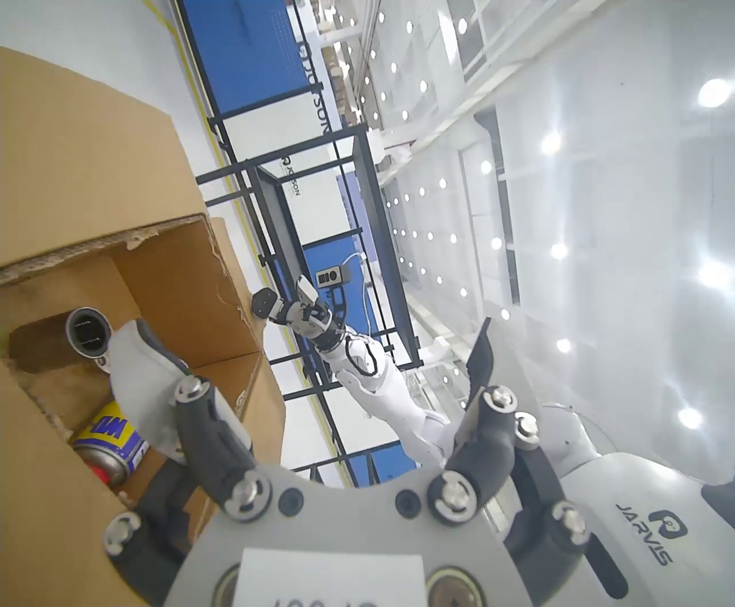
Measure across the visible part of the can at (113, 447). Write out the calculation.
Actual span ≈ 6.0 cm
Edge pixels: (90, 422), (135, 470)
Span in the image = √((135 − 90)² + (470 − 422)²) = 66 px
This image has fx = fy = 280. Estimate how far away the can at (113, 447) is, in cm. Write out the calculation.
Distance from the camera = focal length × actual span ÷ span in the image = 280 × 6.0 ÷ 66 = 25.5 cm
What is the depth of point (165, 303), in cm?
38.5
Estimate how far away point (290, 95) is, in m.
2.599
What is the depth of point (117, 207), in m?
0.202
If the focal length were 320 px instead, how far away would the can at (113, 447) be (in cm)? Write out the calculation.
Distance from the camera = focal length × actual span ÷ span in the image = 320 × 6.0 ÷ 66 = 29.1 cm
